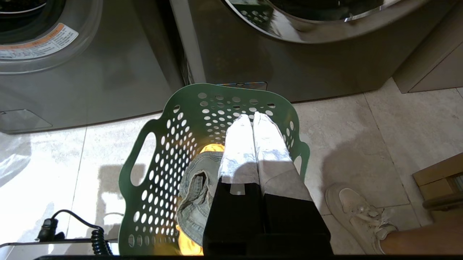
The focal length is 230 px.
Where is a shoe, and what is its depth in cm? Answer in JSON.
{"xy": [362, 219], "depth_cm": 60.7}
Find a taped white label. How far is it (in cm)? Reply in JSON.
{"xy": [60, 37], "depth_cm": 50.5}
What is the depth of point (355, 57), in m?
0.589
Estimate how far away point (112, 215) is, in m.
0.657
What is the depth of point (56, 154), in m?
0.749
